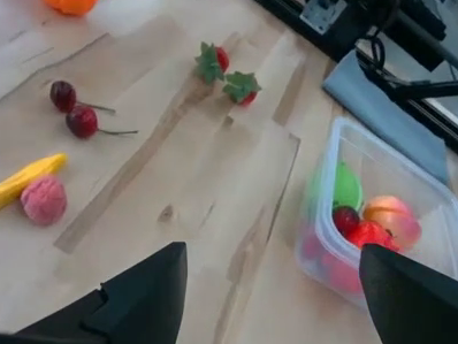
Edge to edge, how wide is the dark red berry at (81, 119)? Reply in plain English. The dark red berry at (81, 119) is roughly 2.2 centimeters across.
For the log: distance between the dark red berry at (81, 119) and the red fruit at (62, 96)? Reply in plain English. The distance of the dark red berry at (81, 119) from the red fruit at (62, 96) is about 2.5 centimeters.
